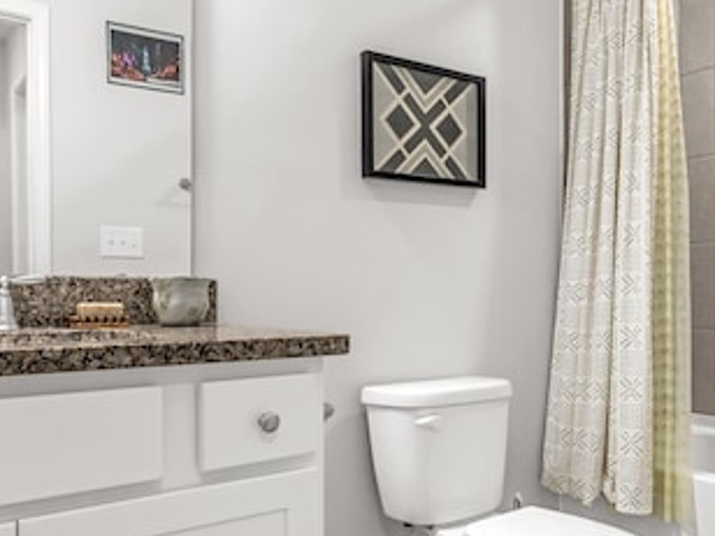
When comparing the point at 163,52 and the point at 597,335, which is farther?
the point at 597,335

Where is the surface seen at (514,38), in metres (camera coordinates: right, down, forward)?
(0.50, -0.73, 2.30)

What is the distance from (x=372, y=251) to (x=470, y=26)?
777 millimetres

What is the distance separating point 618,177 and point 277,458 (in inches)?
57.1

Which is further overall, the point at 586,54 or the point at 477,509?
the point at 586,54

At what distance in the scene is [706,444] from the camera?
265cm

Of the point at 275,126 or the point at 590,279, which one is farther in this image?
the point at 590,279

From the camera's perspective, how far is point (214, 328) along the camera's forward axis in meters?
1.50

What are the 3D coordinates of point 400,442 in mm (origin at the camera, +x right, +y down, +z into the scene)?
(110, 437, 1825)

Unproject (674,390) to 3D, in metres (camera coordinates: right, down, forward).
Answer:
(0.89, 0.35, 2.03)

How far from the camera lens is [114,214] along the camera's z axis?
1620 millimetres

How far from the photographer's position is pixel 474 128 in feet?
7.15

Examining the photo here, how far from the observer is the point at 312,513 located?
1215 mm

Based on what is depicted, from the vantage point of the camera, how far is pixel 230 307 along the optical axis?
1.76 m

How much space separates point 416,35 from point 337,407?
3.48 ft

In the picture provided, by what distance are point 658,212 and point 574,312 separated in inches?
15.5

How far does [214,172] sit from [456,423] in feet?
2.84

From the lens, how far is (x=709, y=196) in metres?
2.82

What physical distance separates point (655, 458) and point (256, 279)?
124cm

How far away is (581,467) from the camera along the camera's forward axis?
7.09ft

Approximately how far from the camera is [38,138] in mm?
1564
